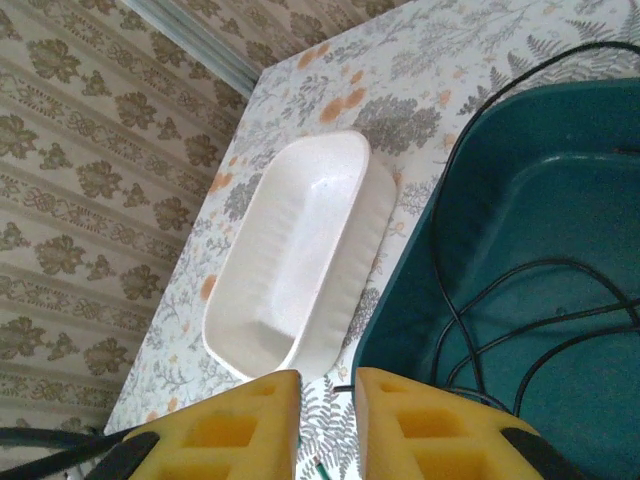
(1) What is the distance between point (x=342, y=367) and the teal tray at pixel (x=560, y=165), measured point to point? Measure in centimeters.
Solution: 23.6 cm.
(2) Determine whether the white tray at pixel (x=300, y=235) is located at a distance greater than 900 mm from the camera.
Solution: No.
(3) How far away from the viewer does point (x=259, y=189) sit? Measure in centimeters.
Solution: 44.1 cm.
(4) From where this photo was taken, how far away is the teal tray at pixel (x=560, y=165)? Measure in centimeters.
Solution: 27.8 cm.
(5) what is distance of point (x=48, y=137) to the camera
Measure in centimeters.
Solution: 61.4 cm.
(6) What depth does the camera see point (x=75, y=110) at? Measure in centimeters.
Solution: 63.6 cm.
